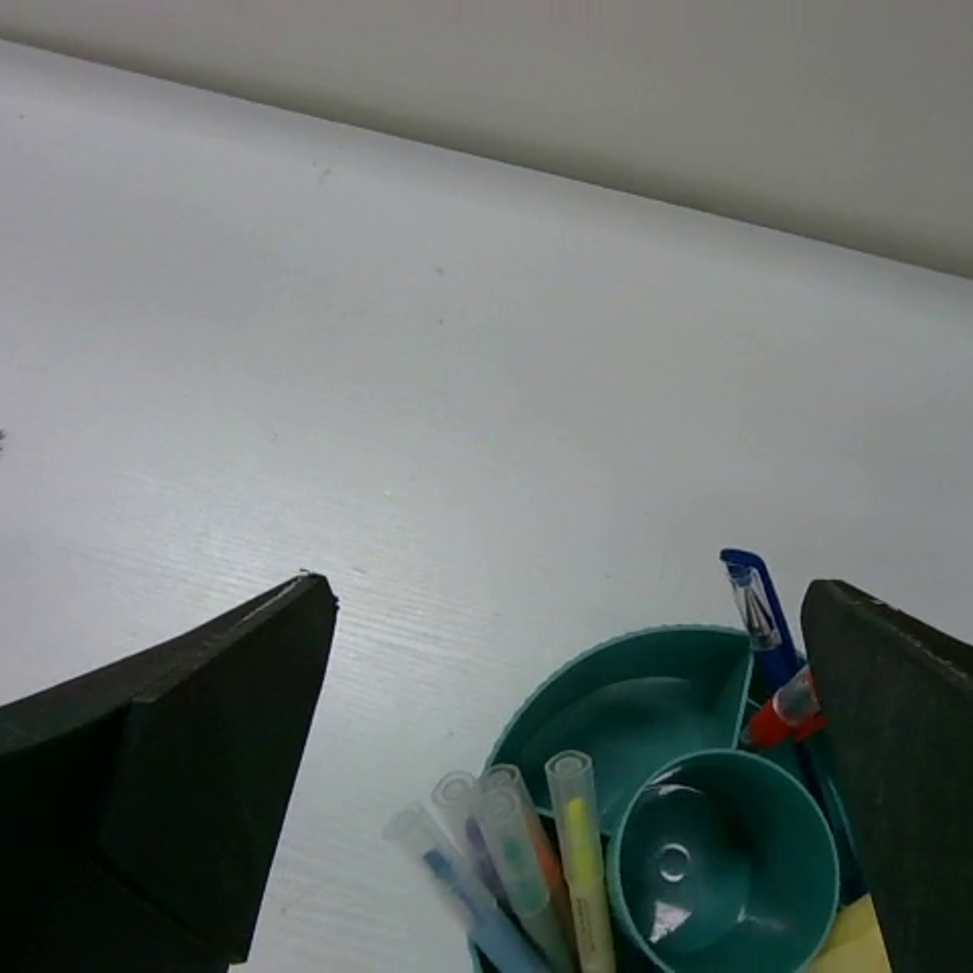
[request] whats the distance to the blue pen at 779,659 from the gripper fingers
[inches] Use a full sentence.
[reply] From the end effector fingertips to the blue pen at 779,659 it is 5.3 inches.
